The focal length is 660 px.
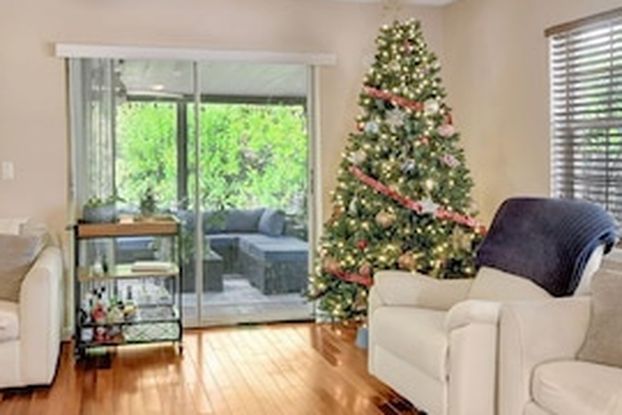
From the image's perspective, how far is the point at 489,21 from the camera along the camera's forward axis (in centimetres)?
482

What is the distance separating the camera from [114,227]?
4.23 m

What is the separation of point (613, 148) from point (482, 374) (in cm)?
167

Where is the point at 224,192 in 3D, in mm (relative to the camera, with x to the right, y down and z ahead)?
(-673, -133, 5002)

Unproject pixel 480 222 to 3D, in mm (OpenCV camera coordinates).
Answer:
(1198, 82, 4829)

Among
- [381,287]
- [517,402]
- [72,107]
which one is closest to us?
[517,402]

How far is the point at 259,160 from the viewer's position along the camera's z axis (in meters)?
5.06

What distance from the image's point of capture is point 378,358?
3.72 m

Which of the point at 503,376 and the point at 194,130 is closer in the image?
the point at 503,376

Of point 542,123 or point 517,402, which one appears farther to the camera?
point 542,123

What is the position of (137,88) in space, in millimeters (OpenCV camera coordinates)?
(-1306, -897, 4745)

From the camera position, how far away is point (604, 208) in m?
3.69

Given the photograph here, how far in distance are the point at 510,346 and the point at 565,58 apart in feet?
7.00

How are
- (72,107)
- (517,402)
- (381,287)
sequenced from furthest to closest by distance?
(72,107) → (381,287) → (517,402)

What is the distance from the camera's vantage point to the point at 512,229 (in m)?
3.78

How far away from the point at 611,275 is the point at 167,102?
3204 millimetres

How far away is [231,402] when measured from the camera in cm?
352

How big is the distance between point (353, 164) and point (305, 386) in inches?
62.8

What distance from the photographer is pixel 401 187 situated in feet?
14.9

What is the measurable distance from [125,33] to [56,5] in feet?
1.71

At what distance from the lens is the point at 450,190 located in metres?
4.57

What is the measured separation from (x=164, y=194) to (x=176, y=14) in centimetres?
135

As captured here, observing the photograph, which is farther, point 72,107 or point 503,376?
point 72,107
